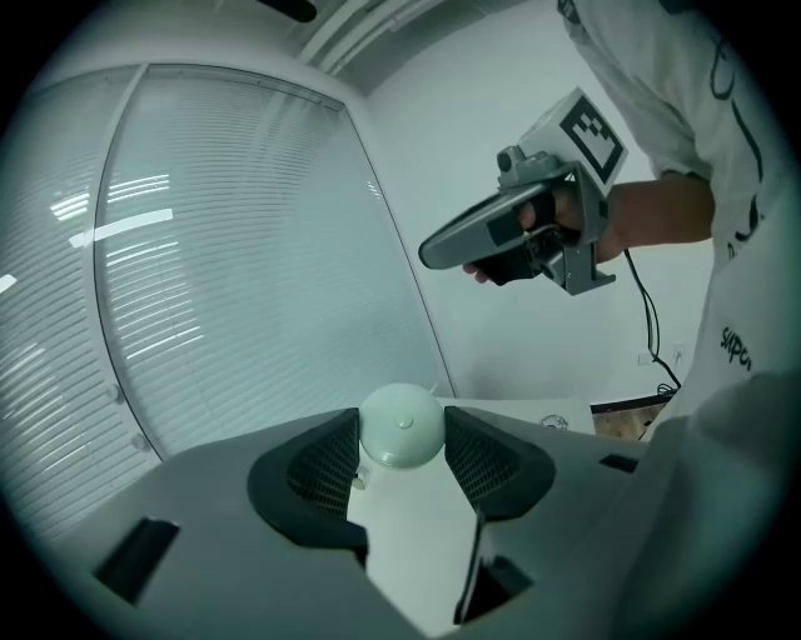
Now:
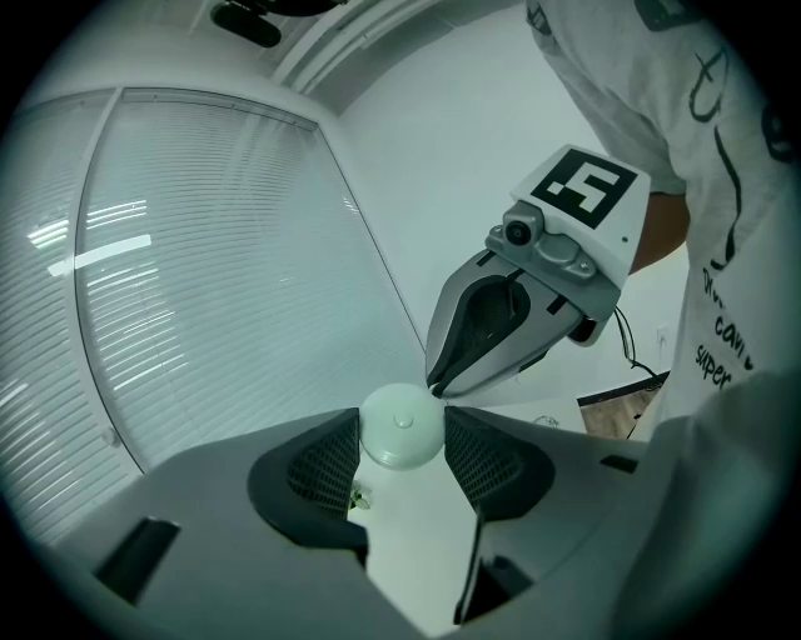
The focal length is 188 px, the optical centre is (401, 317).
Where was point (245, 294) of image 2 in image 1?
[265, 269]
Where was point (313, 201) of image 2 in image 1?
[336, 182]
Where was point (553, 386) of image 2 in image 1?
[568, 387]
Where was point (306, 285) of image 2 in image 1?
[325, 264]
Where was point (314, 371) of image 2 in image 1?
[329, 349]
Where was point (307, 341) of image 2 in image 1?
[323, 319]
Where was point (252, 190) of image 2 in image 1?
[275, 169]
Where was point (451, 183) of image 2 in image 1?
[477, 168]
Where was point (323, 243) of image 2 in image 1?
[344, 223]
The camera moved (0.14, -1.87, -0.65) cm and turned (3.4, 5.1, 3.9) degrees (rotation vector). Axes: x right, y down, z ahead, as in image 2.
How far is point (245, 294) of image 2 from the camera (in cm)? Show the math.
Same point in image 1: (265, 269)
Lens distortion: too large to triangulate
Estimated depth ≈ 44.0 cm
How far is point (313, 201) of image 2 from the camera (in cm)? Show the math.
Same point in image 1: (336, 182)
Lens distortion: too large to triangulate
Estimated depth ≈ 71.4 cm
